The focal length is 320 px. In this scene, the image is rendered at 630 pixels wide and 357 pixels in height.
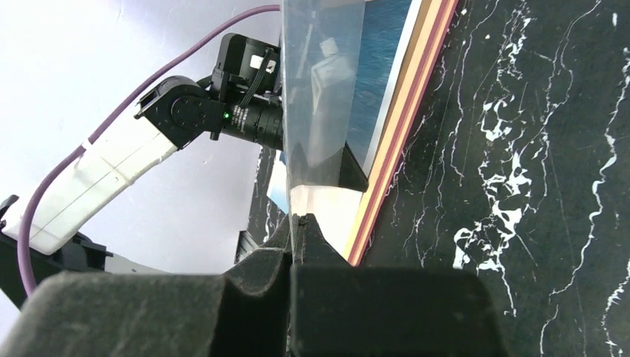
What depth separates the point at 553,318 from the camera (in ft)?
0.86

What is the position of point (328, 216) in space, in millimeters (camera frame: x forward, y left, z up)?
(528, -22, -57)

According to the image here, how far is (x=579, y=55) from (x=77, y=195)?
0.49 m

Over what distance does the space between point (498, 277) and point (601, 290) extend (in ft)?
0.25

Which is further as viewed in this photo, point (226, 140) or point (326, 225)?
point (226, 140)

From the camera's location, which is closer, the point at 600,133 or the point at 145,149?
the point at 600,133

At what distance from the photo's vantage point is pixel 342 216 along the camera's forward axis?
49.9 centimetres

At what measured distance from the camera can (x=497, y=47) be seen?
32.1 cm

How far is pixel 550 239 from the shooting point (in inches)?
10.56

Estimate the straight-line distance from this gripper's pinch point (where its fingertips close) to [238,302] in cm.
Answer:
10.6

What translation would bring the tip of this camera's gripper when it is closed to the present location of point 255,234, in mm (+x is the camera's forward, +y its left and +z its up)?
(634, 139, -110)

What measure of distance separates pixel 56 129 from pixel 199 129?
1.446 ft

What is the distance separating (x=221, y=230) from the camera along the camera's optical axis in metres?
0.82

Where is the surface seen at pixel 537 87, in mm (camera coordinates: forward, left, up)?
(287, -200, 85)

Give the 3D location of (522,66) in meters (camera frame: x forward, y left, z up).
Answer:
(0.300, -0.195, 0.108)

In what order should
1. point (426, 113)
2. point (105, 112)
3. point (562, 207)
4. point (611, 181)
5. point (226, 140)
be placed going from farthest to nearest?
point (226, 140) → point (105, 112) → point (426, 113) → point (562, 207) → point (611, 181)

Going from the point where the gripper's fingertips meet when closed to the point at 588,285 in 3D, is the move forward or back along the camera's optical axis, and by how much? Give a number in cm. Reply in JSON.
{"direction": "forward", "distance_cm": 9.6}

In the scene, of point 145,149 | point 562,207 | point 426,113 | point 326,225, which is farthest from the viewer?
point 326,225

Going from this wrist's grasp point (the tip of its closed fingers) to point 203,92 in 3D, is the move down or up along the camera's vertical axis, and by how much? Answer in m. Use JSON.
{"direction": "up", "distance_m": 0.114}

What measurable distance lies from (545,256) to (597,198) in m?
0.06

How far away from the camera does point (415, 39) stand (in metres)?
0.40

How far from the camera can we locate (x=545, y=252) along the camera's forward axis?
0.888 ft

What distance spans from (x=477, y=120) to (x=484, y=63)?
0.06m

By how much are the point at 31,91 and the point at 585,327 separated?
0.83 metres

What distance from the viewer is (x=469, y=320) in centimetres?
3.0

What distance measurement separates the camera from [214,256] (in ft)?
2.72

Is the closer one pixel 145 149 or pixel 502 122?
pixel 502 122
